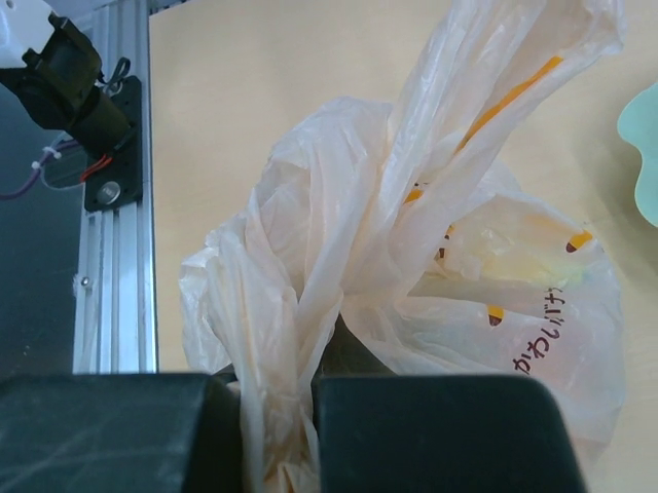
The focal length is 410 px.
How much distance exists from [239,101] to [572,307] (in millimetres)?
415

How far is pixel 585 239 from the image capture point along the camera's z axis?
240 mm

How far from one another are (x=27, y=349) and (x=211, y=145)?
0.945 ft

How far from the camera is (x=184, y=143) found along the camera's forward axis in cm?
47.9

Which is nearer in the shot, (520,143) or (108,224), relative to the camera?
(520,143)

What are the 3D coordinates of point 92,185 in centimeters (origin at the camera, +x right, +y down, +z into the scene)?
(-28.3, -7.6, 47.7)

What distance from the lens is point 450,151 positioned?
0.128 meters

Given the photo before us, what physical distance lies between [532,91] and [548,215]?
5.37 inches

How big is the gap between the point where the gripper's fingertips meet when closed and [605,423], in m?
0.179

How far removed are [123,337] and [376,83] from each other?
372 mm

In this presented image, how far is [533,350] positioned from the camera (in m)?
0.203

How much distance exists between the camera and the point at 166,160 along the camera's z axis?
18.65 inches

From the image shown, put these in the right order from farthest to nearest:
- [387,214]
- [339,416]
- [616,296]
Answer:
[616,296] > [387,214] > [339,416]

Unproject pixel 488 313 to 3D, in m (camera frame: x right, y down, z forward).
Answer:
(0.079, 0.032, 0.203)

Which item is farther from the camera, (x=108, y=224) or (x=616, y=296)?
(x=108, y=224)

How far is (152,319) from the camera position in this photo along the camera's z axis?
39.4 cm

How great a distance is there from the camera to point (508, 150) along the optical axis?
37.8 centimetres

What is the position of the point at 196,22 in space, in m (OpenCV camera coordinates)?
(-0.189, -0.321, 0.567)

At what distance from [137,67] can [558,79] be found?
22.90 inches

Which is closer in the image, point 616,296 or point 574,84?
point 616,296

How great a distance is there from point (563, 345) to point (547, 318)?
15mm

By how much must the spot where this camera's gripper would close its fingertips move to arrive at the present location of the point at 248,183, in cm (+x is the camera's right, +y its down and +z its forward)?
(-8.3, -9.0, 28.3)

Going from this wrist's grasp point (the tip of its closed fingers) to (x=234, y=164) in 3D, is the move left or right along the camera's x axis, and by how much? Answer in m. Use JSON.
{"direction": "left", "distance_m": 0.100}

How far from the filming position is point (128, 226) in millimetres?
447

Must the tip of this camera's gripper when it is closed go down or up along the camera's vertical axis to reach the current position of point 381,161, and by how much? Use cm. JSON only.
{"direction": "up", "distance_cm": 4.5}

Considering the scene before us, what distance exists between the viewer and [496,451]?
0.099ft

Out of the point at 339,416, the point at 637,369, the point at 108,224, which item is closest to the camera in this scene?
the point at 339,416
